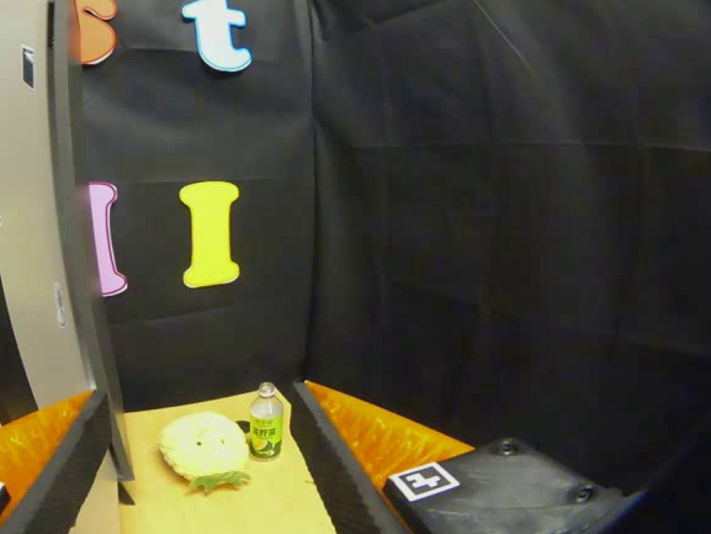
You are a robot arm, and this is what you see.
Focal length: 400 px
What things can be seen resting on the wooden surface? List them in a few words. A round pale yellow object, a small bottle
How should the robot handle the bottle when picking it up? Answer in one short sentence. Grip it gently around the middle and keep it upright so it doesn't tip over.
Could you estimate how far the spot at (282, 313) is from the camera? 110.1 cm
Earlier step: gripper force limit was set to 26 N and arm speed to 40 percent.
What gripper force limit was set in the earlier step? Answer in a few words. 26 N
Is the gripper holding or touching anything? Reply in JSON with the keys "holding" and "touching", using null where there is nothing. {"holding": null, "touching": null}
